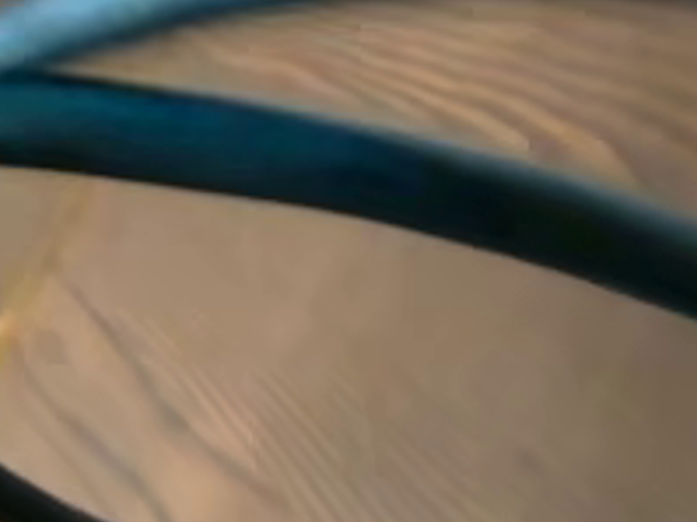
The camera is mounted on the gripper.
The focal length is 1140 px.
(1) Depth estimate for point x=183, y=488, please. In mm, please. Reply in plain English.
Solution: The distance from the camera to point x=183, y=488 is 567 mm.
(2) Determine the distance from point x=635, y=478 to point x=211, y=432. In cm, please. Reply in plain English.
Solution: The estimated distance from point x=211, y=432 to point x=635, y=478 is 26.2 cm.
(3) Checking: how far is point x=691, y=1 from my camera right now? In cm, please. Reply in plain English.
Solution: Measured from the camera, point x=691, y=1 is 44.2 cm away.
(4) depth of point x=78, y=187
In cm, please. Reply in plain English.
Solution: Point x=78, y=187 appears at a camera distance of 86.4 cm.
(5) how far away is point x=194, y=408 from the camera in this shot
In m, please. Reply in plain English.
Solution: Measured from the camera, point x=194, y=408 is 0.593 m away.
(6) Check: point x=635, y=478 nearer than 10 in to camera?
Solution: No.
